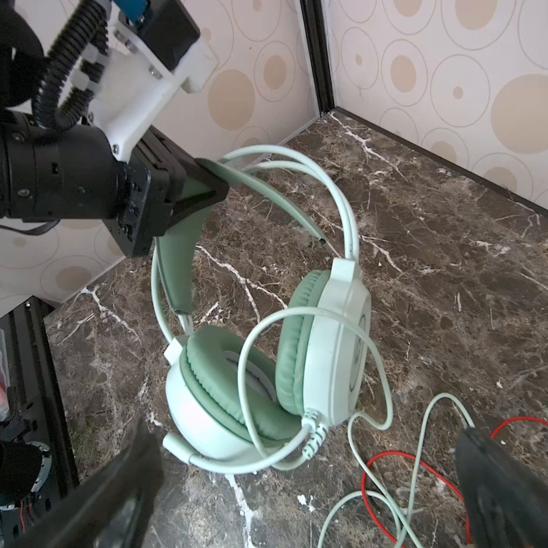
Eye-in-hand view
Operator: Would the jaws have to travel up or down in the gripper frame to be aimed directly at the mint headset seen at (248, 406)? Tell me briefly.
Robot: Move down.
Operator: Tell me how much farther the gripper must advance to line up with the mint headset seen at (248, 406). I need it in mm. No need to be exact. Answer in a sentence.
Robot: In the pointing direction, the distance still to close between the jaws and the mint headset seen at (248, 406) is 74 millimeters.
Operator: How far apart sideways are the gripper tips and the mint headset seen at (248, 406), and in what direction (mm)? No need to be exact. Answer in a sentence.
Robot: Measured left/right from the fingertips, the mint headset seen at (248, 406) sits 36 millimeters left.
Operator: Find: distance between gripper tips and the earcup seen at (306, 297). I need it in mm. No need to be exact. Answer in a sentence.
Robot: The distance from the fingertips to the earcup seen at (306, 297) is 110 millimeters.
